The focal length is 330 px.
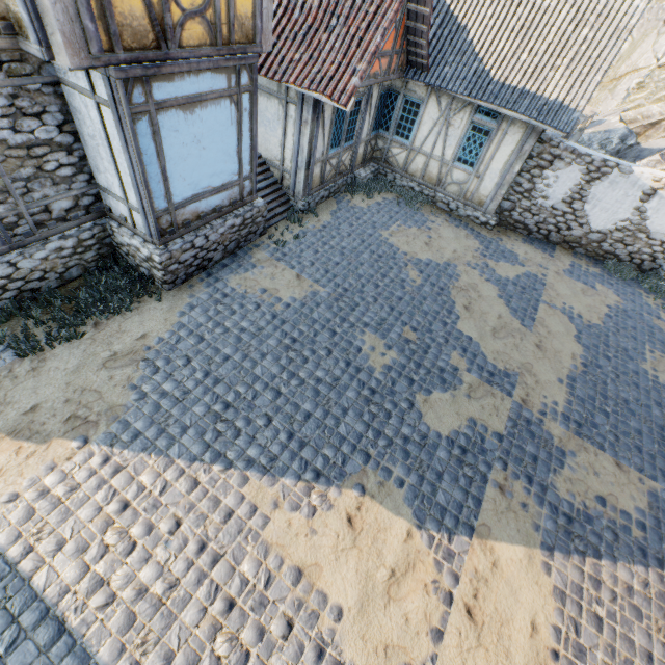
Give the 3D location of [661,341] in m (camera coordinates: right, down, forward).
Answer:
(9.50, 0.26, 9.60)

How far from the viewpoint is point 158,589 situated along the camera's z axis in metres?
4.25

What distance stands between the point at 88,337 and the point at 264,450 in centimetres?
408

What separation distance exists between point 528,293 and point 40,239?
1202 centimetres

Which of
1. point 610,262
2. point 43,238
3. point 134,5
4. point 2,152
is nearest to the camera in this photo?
point 134,5

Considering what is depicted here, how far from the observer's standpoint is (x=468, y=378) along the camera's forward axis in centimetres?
741

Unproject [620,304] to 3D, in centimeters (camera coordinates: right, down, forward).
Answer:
(906, -87, 1045)

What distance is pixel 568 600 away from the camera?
5.00 m

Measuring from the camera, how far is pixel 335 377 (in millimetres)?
6797

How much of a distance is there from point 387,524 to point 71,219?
821cm

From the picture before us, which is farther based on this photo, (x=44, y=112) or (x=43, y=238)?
(x=43, y=238)

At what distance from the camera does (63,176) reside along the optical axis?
621 centimetres

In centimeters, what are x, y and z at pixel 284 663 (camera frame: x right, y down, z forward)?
(-59, 401, 403)

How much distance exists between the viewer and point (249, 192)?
8.43 metres

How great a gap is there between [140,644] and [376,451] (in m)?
3.98

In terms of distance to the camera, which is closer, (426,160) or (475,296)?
(475,296)

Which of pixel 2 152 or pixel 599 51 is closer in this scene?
pixel 2 152

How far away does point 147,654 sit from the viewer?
388cm

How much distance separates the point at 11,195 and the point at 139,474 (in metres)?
5.23

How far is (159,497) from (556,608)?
607 centimetres

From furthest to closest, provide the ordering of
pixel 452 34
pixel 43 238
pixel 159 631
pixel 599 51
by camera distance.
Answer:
pixel 452 34
pixel 599 51
pixel 43 238
pixel 159 631

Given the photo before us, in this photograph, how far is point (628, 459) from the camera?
6.79 metres

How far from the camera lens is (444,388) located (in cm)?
712
